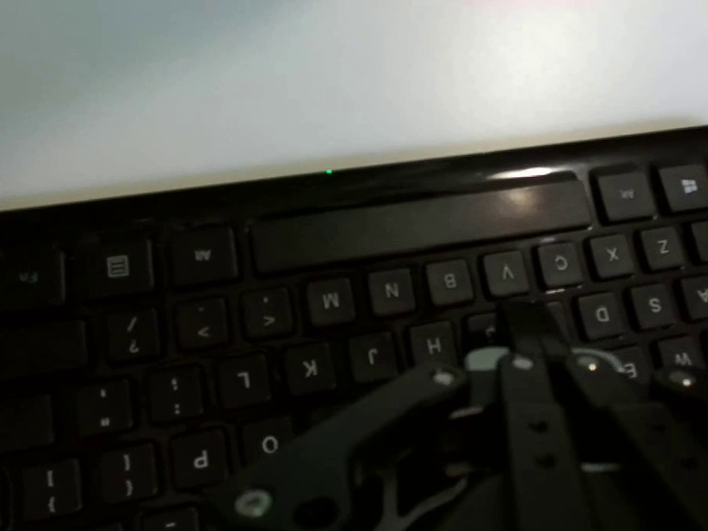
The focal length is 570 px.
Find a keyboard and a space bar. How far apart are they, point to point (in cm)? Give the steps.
Keyboard: at (154, 327), depth ≈ 16.9 cm
Space bar: at (299, 242), depth ≈ 18.0 cm
Difference in the image plane ≈ 4.8 cm
Depth difference = 18.0 − 16.9 = 1.1 cm
Distance = √(difference in the image plane² + depth difference²) = √(4.8² + 1.1²) = 4.9 cm
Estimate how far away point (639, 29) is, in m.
0.229
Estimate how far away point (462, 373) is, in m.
0.123
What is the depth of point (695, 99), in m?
0.226
